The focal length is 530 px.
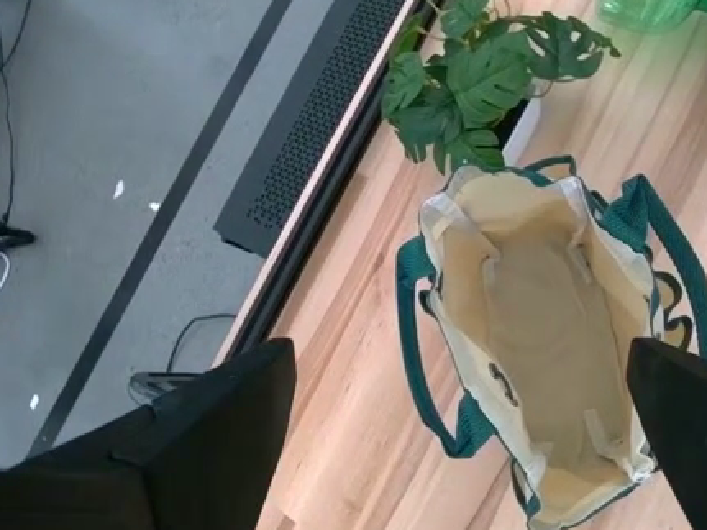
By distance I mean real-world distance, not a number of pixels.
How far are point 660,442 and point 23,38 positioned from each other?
2.65 m

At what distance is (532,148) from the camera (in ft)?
1.47

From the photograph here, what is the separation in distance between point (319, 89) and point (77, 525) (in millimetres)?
733

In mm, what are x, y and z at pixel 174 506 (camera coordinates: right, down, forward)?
(-22, 30, 68)

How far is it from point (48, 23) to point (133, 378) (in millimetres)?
2156

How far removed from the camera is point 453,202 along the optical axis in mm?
321

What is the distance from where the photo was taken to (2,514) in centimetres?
4.5

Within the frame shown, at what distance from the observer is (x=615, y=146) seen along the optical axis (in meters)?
0.42

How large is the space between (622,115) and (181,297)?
4.723 feet

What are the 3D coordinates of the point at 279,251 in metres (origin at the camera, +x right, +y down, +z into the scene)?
(-0.066, -0.012, 0.504)

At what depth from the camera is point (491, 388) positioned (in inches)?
11.66

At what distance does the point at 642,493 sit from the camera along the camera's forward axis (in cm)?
35.9

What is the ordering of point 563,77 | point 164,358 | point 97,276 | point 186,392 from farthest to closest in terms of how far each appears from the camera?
point 97,276 > point 164,358 > point 563,77 > point 186,392

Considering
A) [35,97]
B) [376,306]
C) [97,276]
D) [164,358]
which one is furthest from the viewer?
[35,97]

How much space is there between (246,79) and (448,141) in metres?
1.50

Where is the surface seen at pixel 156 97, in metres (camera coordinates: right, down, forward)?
(-0.648, -0.557, 1.863)

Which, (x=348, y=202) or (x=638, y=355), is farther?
(x=348, y=202)

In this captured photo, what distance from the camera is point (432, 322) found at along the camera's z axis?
0.45 metres

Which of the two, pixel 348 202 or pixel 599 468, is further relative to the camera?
pixel 348 202

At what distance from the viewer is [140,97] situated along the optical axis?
1.90 m

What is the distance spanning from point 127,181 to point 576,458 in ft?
5.79

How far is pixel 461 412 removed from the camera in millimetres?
283
